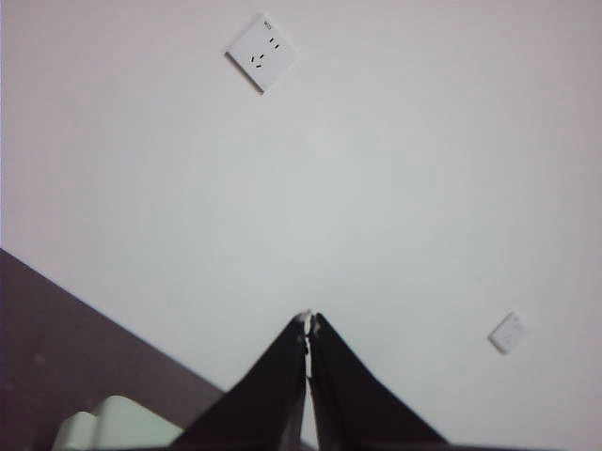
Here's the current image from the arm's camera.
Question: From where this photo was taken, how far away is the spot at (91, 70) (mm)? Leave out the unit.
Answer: 665

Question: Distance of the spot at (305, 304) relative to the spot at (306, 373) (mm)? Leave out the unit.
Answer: 772

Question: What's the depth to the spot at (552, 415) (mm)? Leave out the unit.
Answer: 1190

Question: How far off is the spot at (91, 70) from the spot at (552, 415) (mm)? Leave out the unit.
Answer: 1376

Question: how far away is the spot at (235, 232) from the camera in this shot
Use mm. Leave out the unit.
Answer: 795

